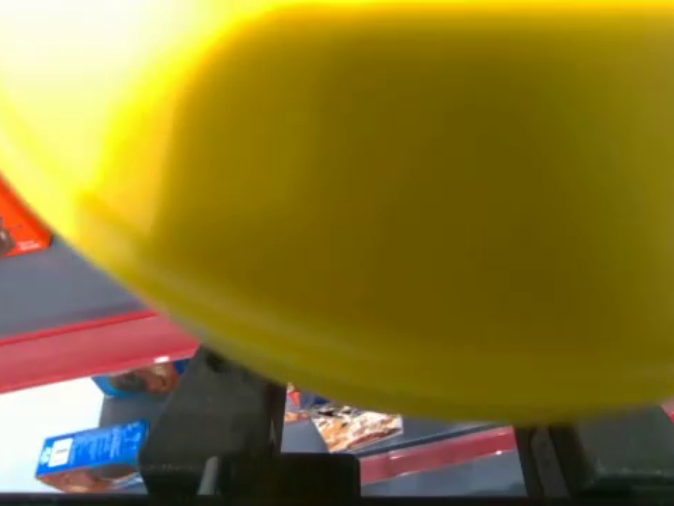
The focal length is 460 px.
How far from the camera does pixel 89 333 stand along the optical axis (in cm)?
29.9

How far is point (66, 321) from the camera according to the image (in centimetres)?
29.9

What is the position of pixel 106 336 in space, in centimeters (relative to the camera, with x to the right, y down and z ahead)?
(-15.0, 5.4, 30.1)

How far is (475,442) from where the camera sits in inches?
24.25

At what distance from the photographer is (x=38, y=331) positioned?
297 mm

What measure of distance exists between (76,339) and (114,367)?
31 millimetres

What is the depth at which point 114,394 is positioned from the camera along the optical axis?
2.237ft

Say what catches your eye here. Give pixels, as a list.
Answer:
- broad yellow lid [410, 183]

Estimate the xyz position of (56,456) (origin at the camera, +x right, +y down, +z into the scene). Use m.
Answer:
(-0.348, 0.252, 0.572)

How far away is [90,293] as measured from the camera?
311mm

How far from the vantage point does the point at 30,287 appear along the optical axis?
1.043 ft

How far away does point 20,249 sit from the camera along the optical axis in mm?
334
